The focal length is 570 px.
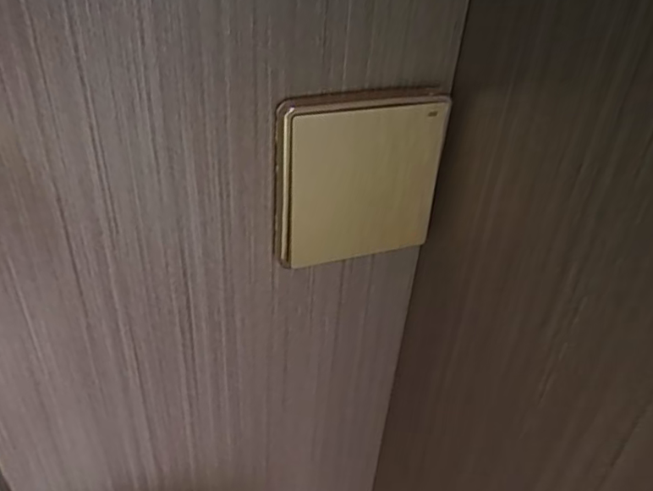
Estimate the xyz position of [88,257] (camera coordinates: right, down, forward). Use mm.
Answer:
(-106, 5, 254)

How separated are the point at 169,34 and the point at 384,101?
96 millimetres

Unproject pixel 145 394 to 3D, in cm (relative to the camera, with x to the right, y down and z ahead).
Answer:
(-9.9, 8.2, 31.2)

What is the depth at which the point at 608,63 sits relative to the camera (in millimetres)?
192

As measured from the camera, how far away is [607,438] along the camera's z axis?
8.73 inches

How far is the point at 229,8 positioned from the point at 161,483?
0.287 metres

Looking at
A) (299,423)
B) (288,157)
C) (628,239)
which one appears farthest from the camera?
(299,423)

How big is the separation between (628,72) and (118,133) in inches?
7.38

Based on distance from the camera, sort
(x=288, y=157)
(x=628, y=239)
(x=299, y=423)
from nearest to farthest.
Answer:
(x=628, y=239), (x=288, y=157), (x=299, y=423)

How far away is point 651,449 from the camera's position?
0.664ft

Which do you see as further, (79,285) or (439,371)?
(439,371)

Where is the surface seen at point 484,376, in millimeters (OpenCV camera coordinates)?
(86, 72, 311)

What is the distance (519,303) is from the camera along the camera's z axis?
0.261 metres

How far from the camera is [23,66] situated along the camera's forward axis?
0.662ft

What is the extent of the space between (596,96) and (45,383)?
0.910ft

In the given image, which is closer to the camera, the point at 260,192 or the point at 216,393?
the point at 260,192

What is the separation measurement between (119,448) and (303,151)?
0.208 meters

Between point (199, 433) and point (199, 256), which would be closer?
point (199, 256)

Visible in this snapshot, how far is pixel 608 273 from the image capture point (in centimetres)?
20.9

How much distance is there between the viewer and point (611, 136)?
19.8cm

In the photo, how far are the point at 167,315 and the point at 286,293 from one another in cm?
6.2

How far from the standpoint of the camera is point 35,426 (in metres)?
0.296

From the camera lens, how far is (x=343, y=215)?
0.893 feet
